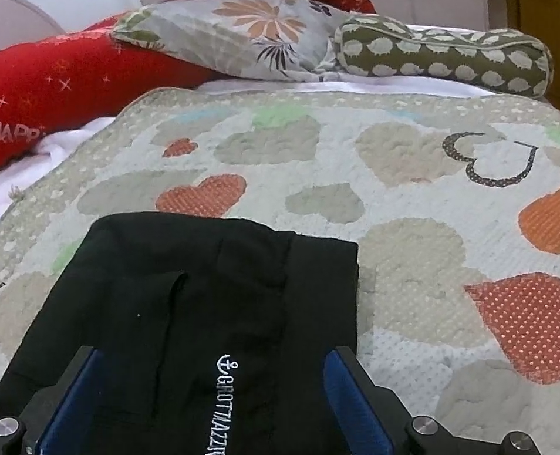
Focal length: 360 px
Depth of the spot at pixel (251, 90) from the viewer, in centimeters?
Roughly 61 centimeters from the viewpoint.
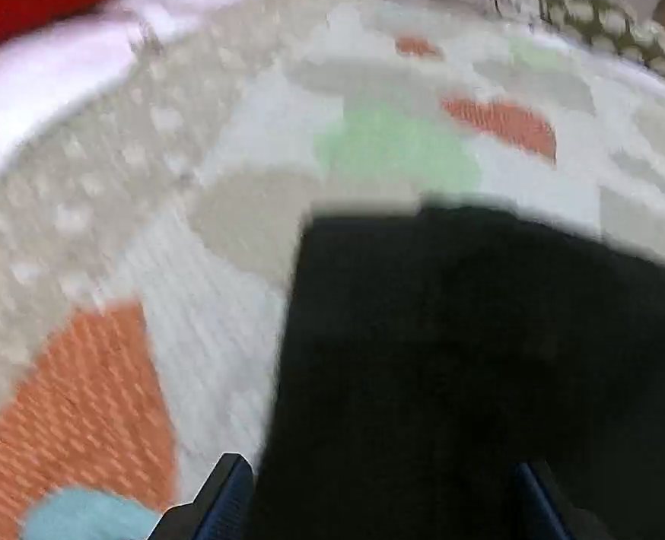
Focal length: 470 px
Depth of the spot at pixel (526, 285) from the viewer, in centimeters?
Roughly 13 centimeters from the viewpoint.
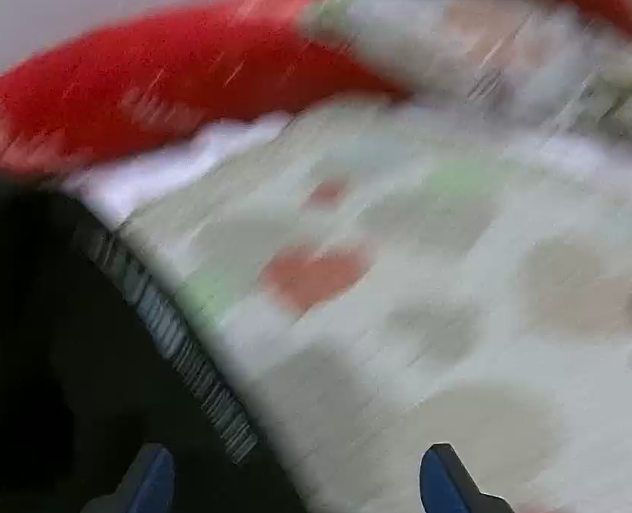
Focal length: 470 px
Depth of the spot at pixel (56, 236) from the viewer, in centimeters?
Roughly 20 centimeters from the viewpoint.
